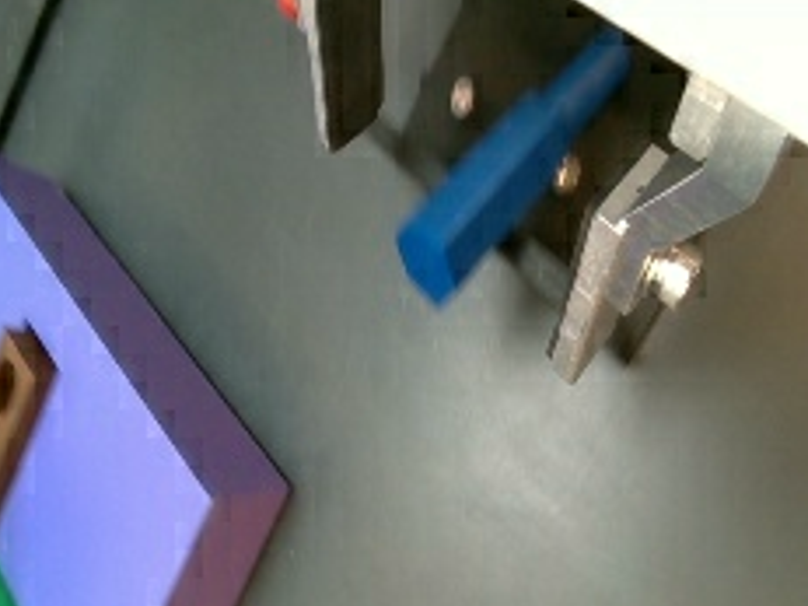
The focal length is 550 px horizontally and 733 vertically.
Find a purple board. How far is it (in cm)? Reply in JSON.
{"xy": [138, 509], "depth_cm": 22.1}
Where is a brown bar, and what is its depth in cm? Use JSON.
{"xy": [22, 373], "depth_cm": 24.3}
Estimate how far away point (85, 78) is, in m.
0.346
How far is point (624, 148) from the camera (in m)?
0.203
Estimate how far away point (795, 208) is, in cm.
18.6
